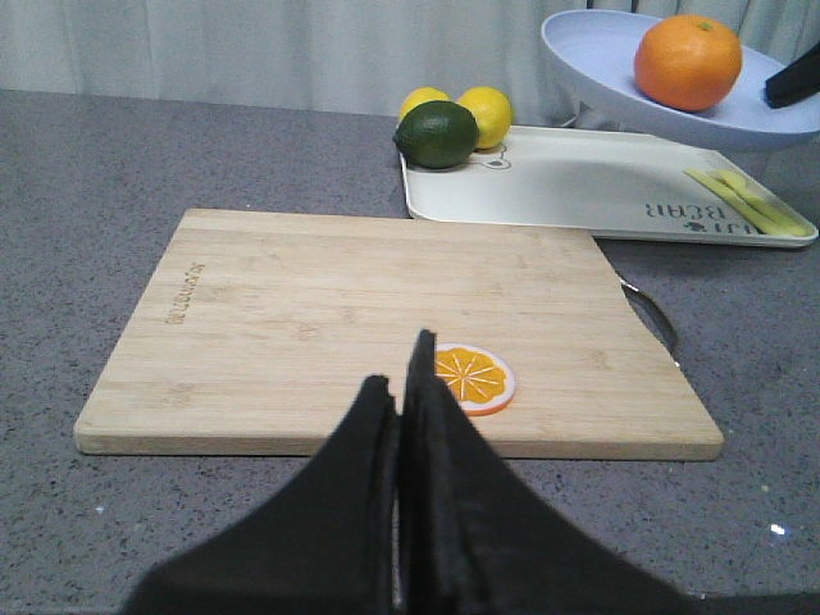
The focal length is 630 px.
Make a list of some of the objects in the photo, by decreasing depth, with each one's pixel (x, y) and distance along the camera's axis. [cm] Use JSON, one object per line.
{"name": "yellow lemon", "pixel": [420, 95], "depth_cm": 69.7}
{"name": "yellow lemon", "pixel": [492, 110], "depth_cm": 67.9}
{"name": "white tray", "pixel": [610, 185], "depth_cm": 65.8}
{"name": "green avocado", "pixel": [434, 133], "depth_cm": 61.7}
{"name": "orange fruit", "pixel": [686, 62], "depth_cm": 44.9}
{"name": "wooden cutting board", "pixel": [251, 333], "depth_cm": 37.3}
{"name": "orange fruit", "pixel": [481, 382], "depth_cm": 34.7}

